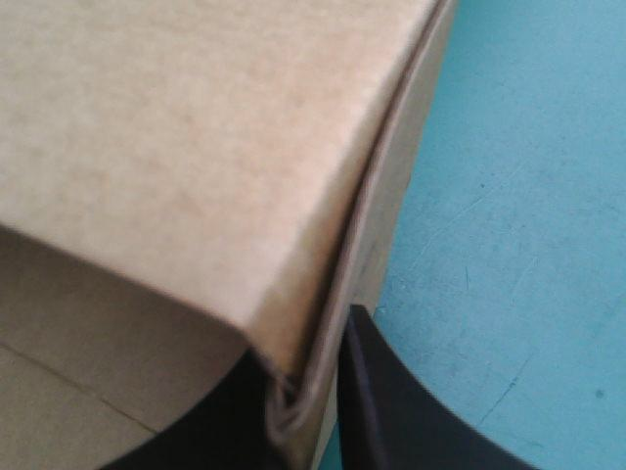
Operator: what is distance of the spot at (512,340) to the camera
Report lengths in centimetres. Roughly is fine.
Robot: 24 cm
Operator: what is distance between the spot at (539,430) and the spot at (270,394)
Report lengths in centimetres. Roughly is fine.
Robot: 19 cm
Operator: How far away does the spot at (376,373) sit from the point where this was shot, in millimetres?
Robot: 87 mm
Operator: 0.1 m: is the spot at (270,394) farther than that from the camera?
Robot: no
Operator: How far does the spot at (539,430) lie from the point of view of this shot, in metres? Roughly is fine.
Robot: 0.22 m
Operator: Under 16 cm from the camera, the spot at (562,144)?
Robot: no
